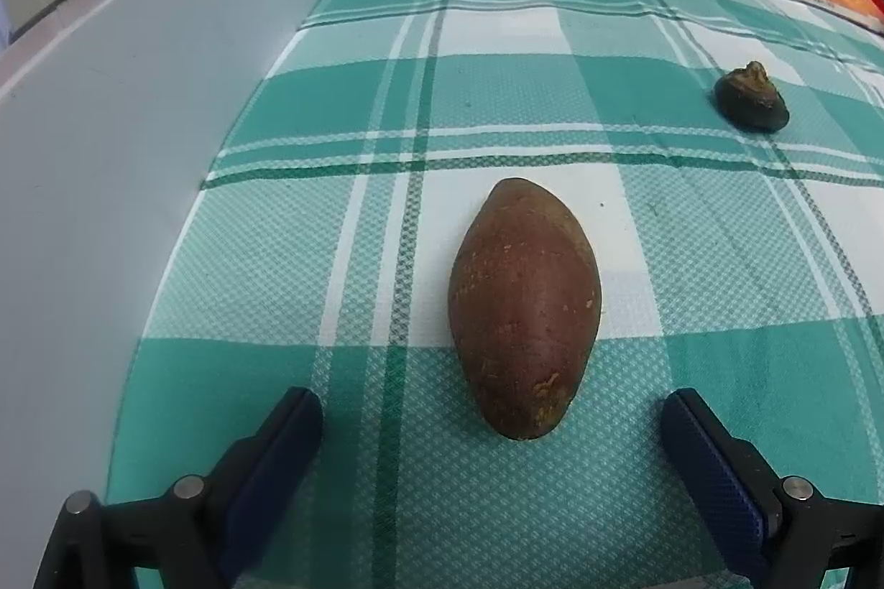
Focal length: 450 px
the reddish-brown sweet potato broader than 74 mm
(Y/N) N
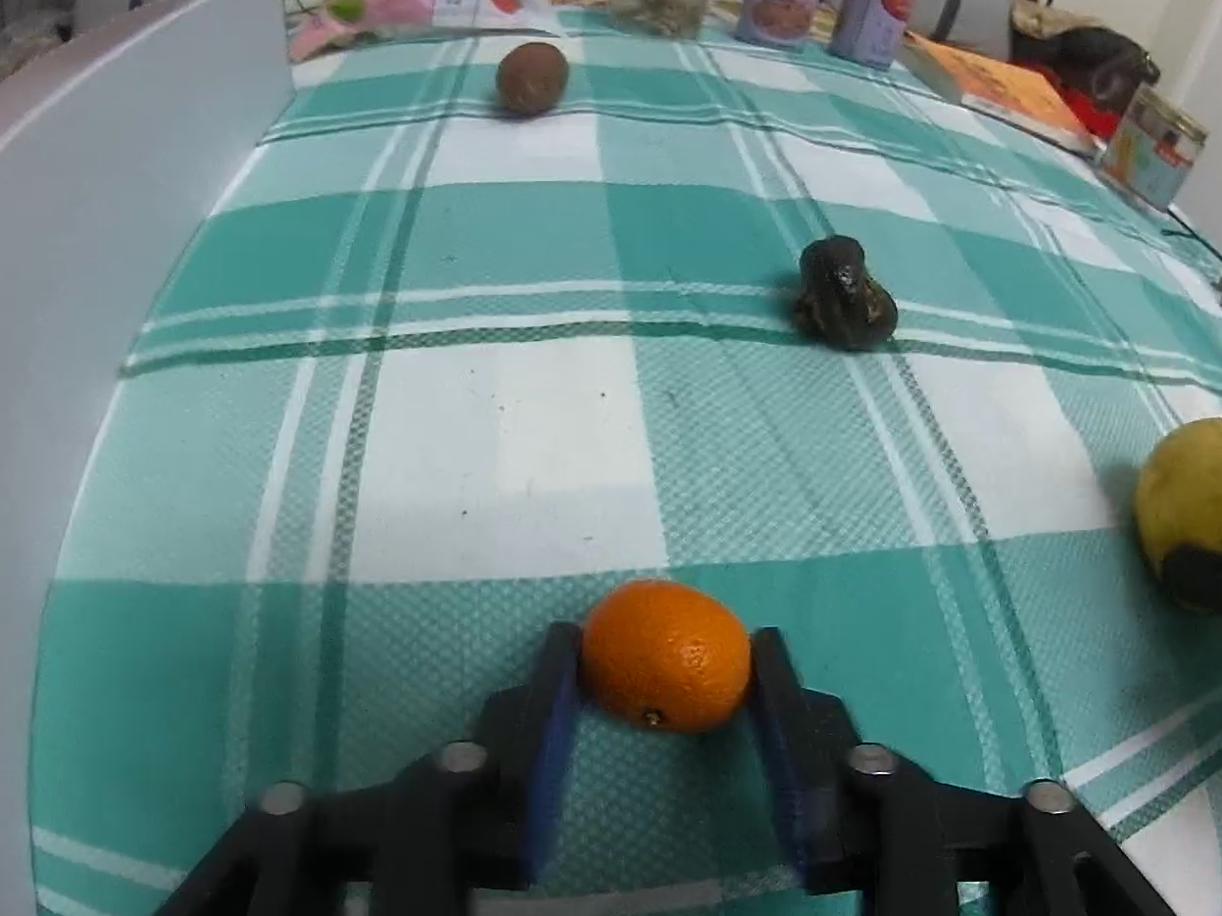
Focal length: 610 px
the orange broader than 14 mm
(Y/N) Y
